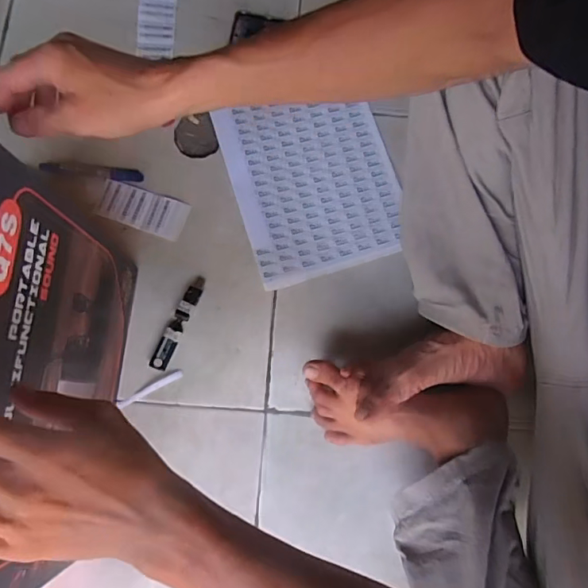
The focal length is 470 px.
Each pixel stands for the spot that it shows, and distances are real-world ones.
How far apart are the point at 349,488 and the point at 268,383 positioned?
0.151 meters

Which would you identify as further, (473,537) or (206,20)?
(206,20)

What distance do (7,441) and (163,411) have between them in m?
0.314

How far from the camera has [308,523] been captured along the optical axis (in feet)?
1.754

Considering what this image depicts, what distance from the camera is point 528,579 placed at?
405 mm

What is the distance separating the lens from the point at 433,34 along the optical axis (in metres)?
0.322

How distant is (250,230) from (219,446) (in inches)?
10.45

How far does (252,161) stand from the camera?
615 mm

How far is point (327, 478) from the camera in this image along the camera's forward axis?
0.540 metres

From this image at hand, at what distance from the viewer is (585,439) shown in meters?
0.391

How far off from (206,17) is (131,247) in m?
0.344

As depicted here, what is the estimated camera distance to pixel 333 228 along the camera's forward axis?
0.603 metres

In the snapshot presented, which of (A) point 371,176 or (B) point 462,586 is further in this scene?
(A) point 371,176

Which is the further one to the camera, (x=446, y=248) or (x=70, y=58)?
(x=446, y=248)

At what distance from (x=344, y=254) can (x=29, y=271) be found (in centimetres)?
35.8

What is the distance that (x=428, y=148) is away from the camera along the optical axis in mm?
454

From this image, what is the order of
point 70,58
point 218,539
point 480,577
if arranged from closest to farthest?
point 218,539 → point 70,58 → point 480,577

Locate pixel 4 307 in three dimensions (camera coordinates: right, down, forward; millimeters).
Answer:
(-198, 10, 326)

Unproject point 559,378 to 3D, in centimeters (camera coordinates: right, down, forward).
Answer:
(23.8, 7.6, 41.7)

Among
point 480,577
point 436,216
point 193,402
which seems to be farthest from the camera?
point 193,402

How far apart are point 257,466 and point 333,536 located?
0.116 m

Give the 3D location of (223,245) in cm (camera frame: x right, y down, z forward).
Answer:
(-8.8, -6.0, 59.5)

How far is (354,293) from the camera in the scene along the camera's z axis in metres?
0.593
